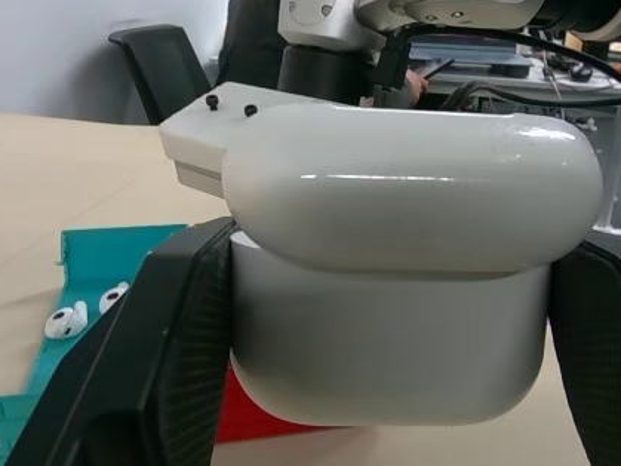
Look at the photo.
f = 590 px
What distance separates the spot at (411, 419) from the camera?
It's roughly 8.7 cm from the lens.

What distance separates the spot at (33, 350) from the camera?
It's roughly 30.3 cm from the lens.

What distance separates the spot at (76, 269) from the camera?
It's roughly 36.9 cm from the lens.

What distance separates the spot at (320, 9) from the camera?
It's roughly 23.7 cm from the lens.

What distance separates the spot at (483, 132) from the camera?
It's roughly 7.6 cm from the lens.

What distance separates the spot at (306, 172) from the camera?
It's roughly 7.4 cm from the lens.

